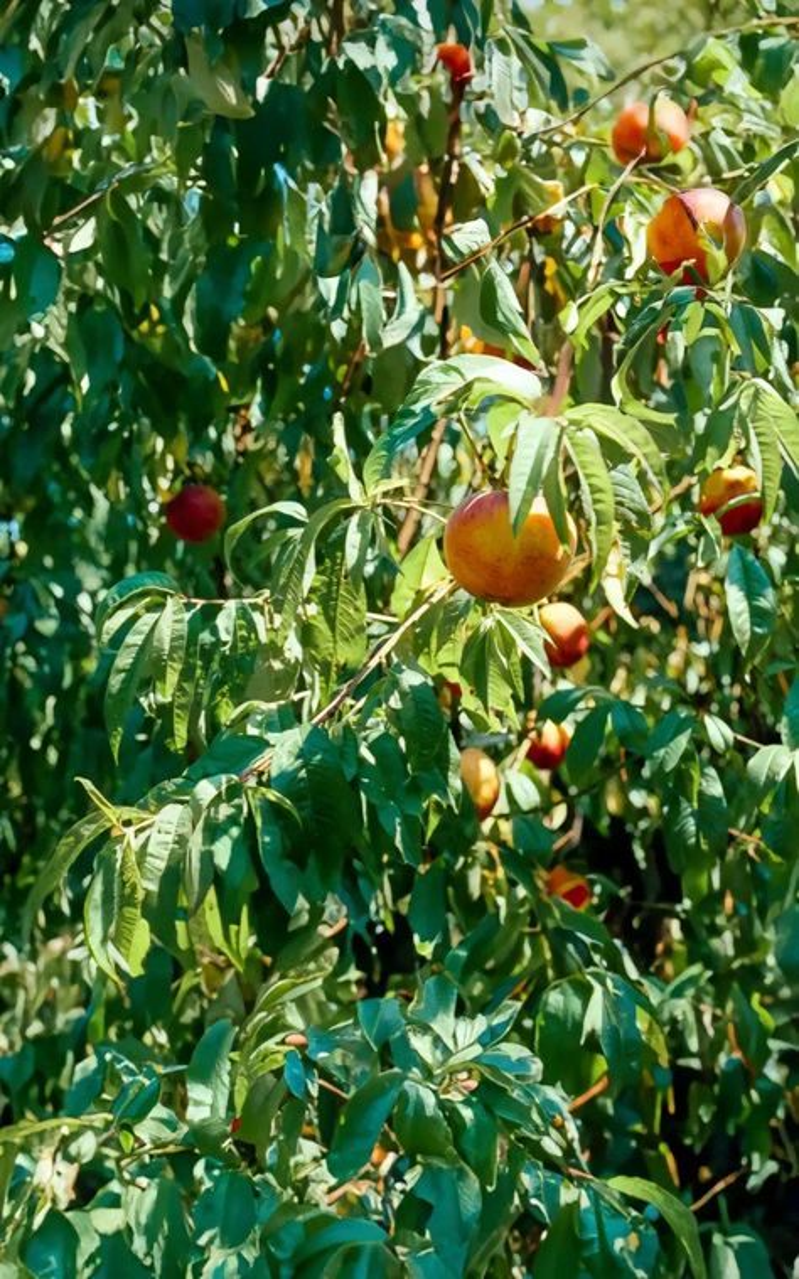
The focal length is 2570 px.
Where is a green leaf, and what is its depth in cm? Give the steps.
Position in the image: (445, 400)
Opposite edges: (364, 464), (516, 364)
Apparent span = sqrt((516 - 364)^2 + (464 - 364)^2) = 182 px
Actual span ≈ 9.4 cm
Depth = focal length * actual span / apparent span = 2570 * 9.4 / 182 = 132.7 cm
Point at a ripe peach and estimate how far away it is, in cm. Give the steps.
Position in the image: (504, 551)
Opposite edges: (444, 531), (565, 570)
Apparent span = sqrt((565 - 444)^2 + (570 - 531)^2) = 127 px
Actual span ≈ 7.0 cm
Depth = focal length * actual span / apparent span = 2570 * 7.0 / 127 = 141.7 cm
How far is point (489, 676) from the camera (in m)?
1.546
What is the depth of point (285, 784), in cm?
141.2
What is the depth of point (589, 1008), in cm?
165.7
